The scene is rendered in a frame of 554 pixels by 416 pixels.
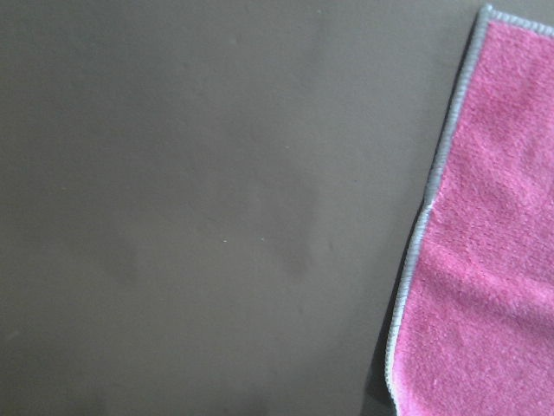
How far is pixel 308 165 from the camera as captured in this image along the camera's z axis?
22.1 cm

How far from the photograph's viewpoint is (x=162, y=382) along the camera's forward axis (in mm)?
229

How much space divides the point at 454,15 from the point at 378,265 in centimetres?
14.3

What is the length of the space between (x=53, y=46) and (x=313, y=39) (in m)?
0.135

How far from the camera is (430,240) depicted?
0.747 feet

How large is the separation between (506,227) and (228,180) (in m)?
0.159

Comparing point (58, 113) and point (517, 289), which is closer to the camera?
point (58, 113)

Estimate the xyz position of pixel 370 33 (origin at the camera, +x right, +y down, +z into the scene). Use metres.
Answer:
(0.050, -0.095, 0.215)

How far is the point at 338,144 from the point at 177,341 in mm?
142

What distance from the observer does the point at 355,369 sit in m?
0.235

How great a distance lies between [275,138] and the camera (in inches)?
8.59

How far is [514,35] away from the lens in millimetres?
219

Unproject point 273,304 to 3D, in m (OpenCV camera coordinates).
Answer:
(-0.002, 0.053, 0.228)

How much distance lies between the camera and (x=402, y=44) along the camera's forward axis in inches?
8.54

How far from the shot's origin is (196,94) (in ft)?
0.699

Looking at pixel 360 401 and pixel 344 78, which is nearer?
pixel 344 78

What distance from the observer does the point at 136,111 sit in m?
0.212

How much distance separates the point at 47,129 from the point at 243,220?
11.3 cm

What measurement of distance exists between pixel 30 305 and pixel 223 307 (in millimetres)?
105

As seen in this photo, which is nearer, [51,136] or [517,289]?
[51,136]

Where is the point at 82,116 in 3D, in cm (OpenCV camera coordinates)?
(-10.2, -4.9, 21.0)
